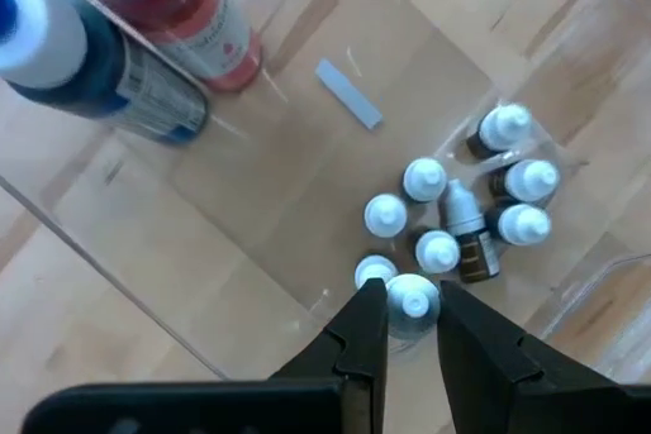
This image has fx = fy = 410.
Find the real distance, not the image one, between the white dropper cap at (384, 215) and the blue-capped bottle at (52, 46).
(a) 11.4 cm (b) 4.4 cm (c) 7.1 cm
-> (a)
